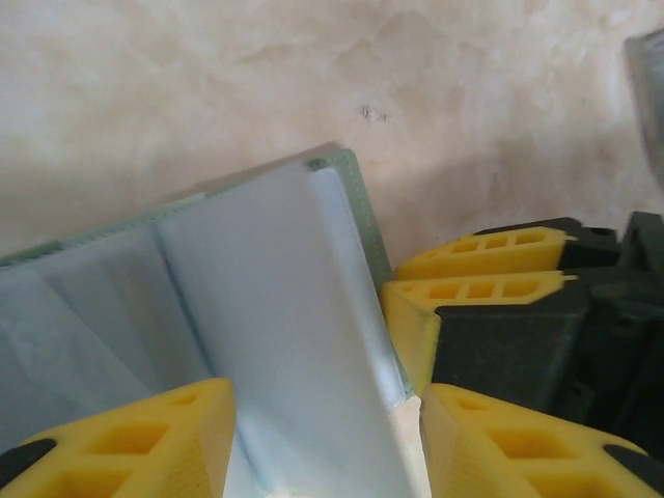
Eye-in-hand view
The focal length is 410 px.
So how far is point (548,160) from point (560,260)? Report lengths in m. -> 0.11
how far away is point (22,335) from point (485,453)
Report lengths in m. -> 0.11
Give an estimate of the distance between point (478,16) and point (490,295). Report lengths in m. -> 0.15
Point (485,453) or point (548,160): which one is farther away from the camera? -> point (548,160)
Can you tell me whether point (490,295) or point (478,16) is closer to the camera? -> point (490,295)
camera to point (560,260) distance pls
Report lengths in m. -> 0.14
